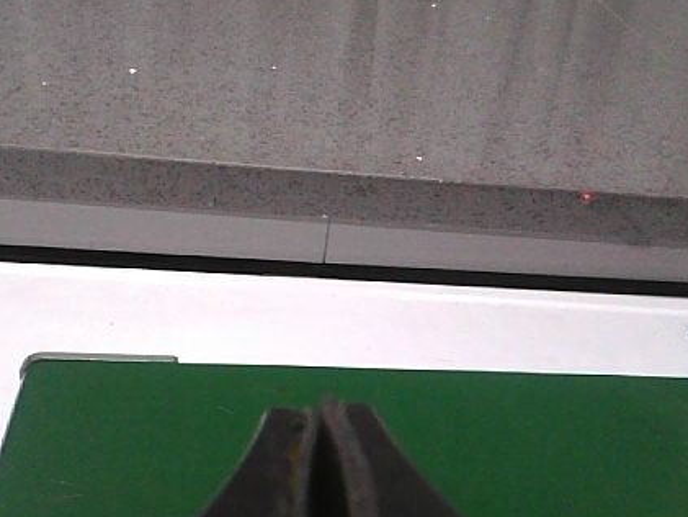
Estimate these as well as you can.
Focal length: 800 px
depth reading for the point at (105, 175)	56.2 cm
the point at (198, 224) camera depth	59.8 cm
the point at (347, 74) depth	73.1 cm
